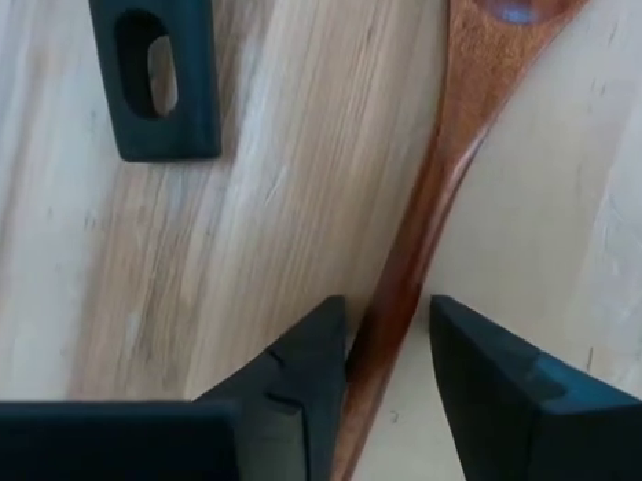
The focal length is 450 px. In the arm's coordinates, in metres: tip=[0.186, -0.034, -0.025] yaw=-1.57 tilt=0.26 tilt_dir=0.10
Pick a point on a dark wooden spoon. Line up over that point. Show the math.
Dark wooden spoon: at (435, 193)
Where the gripper would land: (389, 315)
Gap right in the picture ≈ 0.009 m
Gap up in the picture ≈ 0.030 m
Picture right, in the arm's axes = (cos(yaw), sin(yaw)) = (cos(-1.57), sin(-1.57)) = (0.001, -1.000)
Picture up, in the arm's axes = (-sin(yaw), cos(yaw)) = (1.000, 0.001)
Move = gap right × picture right + gap up × picture up = 0.009 × (0.001, -1.000) + 0.030 × (1.000, 0.001) = (0.030, -0.009) m
Goal = tip + move = (0.186, -0.034) + (0.030, -0.009) = (0.216, -0.043) m
Distance to move = √(0.030² + (-0.009)²) = 0.031 m
Already lined up (within 0.02 m)? 0.031 ≥ 0.02, so no
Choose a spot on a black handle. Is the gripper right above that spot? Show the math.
Black handle: at (160, 69)
Where the gripper would land: (389, 315)
Gap right in the picture ≈ -0.047 m
Gap up in the picture ≈ 0.055 m
Picture right, in the arm's axes = (cos(yaw), sin(yaw)) = (cos(-1.57), sin(-1.57)) = (0.001, -1.000)
Picture up, in the arm's axes = (-sin(yaw), cos(yaw)) = (1.000, 0.001)
Move = gap right × picture right + gap up × picture up = -0.047 × (0.001, -1.000) + 0.055 × (1.000, 0.001) = (0.055, 0.047) m
Goal = tip + move = (0.186, -0.034) + (0.055, 0.047) = (0.241, 0.013) m
Distance to move = √(0.055² + 0.047²) = 0.072 m
Lined up (within 0.02 m)? 0.072 ≥ 0.02, so no
